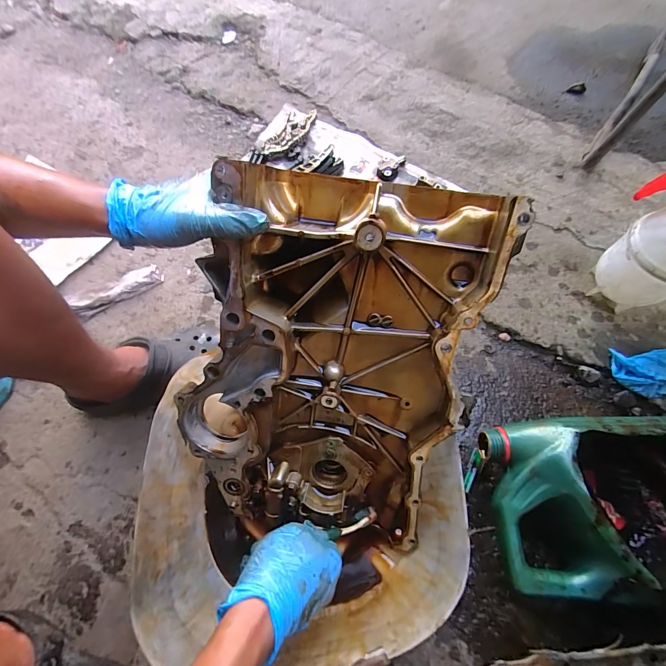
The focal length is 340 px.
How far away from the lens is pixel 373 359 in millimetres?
350

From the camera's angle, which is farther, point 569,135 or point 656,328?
point 569,135

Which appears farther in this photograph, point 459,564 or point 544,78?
point 544,78

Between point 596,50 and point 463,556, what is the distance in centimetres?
110.0

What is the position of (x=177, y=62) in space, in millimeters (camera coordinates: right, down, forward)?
(-399, -695, 875)

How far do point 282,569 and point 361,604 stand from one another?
0.609 ft

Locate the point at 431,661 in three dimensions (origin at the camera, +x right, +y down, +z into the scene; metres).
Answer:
(0.115, 0.387, 0.400)

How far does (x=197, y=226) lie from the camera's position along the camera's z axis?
0.275 metres

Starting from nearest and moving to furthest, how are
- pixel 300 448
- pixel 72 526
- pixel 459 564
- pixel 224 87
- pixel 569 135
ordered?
pixel 459 564 → pixel 300 448 → pixel 72 526 → pixel 569 135 → pixel 224 87

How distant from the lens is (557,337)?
1.806ft

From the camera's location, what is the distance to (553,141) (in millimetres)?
688

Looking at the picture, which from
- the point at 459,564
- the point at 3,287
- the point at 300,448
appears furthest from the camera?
the point at 300,448

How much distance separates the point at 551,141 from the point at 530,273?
309 millimetres

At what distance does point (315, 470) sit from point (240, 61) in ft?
3.236

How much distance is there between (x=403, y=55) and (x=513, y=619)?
3.600ft

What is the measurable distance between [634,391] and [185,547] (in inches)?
25.76

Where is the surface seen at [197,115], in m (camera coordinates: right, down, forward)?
(-0.327, -0.527, 0.824)

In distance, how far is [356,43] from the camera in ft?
2.772

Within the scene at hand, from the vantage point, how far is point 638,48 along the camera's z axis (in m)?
0.774

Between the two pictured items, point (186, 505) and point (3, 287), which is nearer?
point (3, 287)

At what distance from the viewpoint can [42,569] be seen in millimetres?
442

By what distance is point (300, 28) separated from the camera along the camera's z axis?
876 mm

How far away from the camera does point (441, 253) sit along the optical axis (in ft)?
0.970
